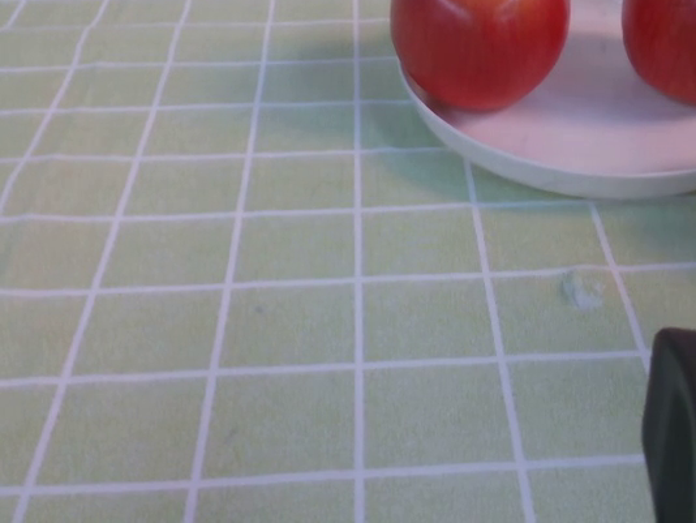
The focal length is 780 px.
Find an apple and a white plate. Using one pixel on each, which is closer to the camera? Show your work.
Apple: at (478, 17), depth ≈ 31.7 cm
White plate: at (592, 134), depth ≈ 35.6 cm
Comparison: 31.7 < 35.6
Closer: apple
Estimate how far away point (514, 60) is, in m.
0.329
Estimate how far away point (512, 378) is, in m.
0.259
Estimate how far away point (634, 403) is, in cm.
25.1
